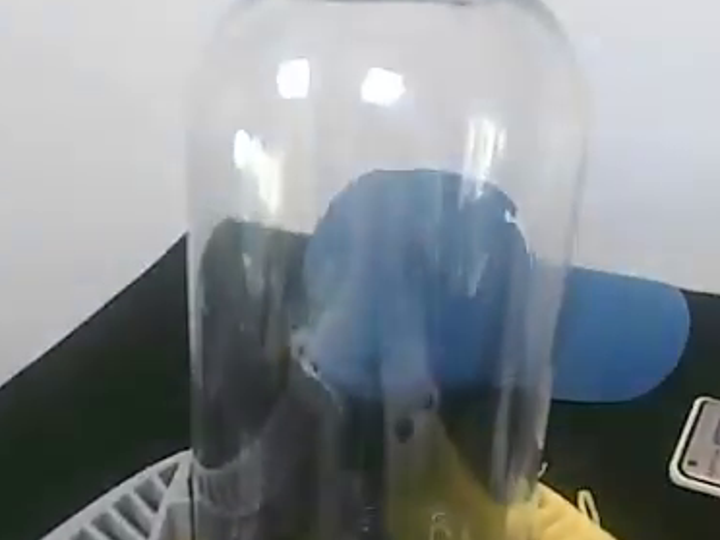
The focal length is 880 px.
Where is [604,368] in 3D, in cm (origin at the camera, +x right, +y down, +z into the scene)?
(14.6, 6.0, 53.9)

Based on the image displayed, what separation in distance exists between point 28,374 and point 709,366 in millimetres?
458

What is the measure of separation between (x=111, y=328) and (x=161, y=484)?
0.553 metres

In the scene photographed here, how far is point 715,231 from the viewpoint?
629 millimetres

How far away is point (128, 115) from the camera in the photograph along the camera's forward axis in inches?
30.40

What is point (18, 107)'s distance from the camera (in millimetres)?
820

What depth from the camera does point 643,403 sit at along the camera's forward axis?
0.555 m

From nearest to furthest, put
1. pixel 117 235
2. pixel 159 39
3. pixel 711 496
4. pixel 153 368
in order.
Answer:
1. pixel 711 496
2. pixel 153 368
3. pixel 159 39
4. pixel 117 235

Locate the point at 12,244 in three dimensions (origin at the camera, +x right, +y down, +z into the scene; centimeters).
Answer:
(-37.2, -2.7, 92.2)

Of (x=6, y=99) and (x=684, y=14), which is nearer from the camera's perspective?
(x=684, y=14)

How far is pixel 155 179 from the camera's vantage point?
0.797 metres

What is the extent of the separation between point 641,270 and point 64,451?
426 mm

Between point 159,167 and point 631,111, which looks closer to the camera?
point 631,111

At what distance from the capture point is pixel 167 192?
0.800 metres

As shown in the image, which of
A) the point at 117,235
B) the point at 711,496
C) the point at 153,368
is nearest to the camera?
the point at 711,496

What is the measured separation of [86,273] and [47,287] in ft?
0.220

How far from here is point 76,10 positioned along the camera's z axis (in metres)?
0.738

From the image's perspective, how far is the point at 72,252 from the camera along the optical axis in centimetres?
89.0

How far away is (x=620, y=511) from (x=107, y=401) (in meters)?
0.324

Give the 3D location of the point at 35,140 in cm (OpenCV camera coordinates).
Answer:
(-31.1, -12.5, 83.1)

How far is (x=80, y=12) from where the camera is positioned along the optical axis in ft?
2.418

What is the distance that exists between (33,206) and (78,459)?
1.383 feet

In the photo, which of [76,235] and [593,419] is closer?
[593,419]
